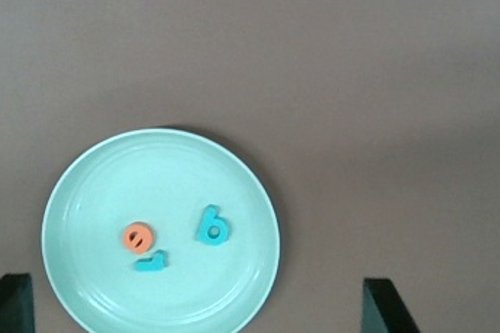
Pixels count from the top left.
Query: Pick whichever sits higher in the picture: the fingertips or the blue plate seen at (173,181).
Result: the blue plate seen at (173,181)
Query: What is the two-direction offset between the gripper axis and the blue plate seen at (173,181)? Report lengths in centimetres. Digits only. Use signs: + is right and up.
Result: [-4.3, -5.9]
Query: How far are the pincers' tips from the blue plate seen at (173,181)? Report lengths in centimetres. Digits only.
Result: 32.2
